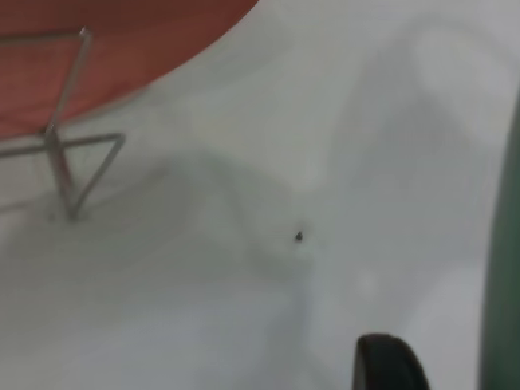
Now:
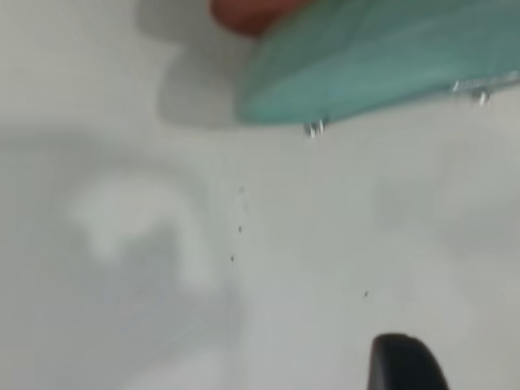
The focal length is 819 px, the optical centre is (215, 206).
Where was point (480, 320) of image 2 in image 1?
[105, 362]
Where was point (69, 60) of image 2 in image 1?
out of view
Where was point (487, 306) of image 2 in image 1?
[114, 343]
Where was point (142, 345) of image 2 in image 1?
out of view
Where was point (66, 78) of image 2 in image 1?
out of view
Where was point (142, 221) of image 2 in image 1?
out of view
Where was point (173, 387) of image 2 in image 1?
out of view
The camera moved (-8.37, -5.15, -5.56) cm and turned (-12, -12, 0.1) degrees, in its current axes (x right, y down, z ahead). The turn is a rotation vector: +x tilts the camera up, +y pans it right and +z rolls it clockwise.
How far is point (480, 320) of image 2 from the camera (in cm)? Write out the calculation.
Match in image 1: (105, 362)
Lens distortion: small
Corrected for the turn = (105, 362) rotated by (12, 12, -0.1) degrees = (278, 188)
Parallax in x = 278 - 480 = -202 px
Pixels from centre = 278 - 215 = 63 px
Depth = (focal length * move right - pixels from centre * move ahead) / parallax = (819 * (-8.37) - 63 * (-5.56)) / (-202) = (-6855.03 - (-350.28)) / (-202) = -6504.75 / (-202) = 32.2 cm
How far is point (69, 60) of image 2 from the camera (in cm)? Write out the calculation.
Match in image 1: out of view, so can't triangulate
Depth: about 30.5 cm
